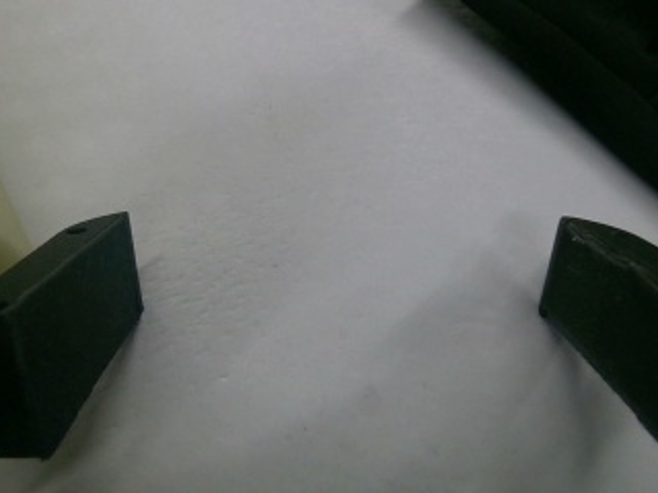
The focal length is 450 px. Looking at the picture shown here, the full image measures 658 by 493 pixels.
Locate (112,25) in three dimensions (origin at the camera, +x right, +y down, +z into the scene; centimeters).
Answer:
(-6.5, -6.6, 13.1)

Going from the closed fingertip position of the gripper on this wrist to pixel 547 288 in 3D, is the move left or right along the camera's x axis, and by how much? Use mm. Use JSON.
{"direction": "right", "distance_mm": 39}

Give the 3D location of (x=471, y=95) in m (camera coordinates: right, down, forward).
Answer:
(0.040, -0.043, 0.128)

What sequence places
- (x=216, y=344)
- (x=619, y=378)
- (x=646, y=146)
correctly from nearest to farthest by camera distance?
(x=619, y=378), (x=216, y=344), (x=646, y=146)

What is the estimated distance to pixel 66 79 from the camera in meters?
0.122

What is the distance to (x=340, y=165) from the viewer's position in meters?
0.115

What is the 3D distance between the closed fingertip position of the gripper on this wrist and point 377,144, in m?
0.030

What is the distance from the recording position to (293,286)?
0.100 meters

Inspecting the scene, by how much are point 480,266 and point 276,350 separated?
0.051m

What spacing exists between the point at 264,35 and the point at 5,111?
75mm

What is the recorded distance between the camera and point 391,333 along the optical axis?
9.7 centimetres

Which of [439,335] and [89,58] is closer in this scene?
[439,335]

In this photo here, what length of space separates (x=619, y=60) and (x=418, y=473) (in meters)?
0.128

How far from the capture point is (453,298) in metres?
0.101

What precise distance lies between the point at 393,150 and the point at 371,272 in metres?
0.035

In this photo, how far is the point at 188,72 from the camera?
12.5 centimetres

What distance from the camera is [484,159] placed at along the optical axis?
0.119 meters

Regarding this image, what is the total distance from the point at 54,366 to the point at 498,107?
122 millimetres

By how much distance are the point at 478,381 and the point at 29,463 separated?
0.089 metres

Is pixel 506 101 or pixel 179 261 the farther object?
pixel 506 101

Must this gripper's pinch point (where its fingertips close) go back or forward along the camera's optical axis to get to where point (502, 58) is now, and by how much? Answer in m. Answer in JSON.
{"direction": "forward", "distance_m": 0.023}

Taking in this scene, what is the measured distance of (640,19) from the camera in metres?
0.135

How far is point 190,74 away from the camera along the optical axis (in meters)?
0.125

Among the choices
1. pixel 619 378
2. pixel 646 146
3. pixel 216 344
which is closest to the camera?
pixel 619 378

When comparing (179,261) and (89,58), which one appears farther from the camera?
(89,58)

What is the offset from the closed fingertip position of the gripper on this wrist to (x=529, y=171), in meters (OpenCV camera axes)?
(0.046, -0.022, 0.006)

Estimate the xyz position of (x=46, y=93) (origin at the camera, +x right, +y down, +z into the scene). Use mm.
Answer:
(-78, -42, 119)
